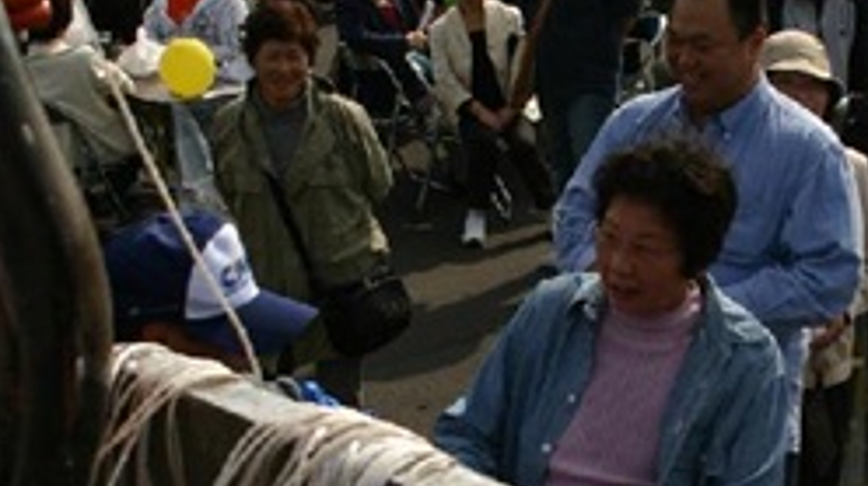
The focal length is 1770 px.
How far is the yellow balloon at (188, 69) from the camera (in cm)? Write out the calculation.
Endpoints: (188, 37), (188, 101)
True size ≈ 22.1 cm
Size in pixels = 101 - 37 = 64 px
Depth = focal length × true size / size in pixels = 1770 × 22.1 / 64 = 611.2 cm
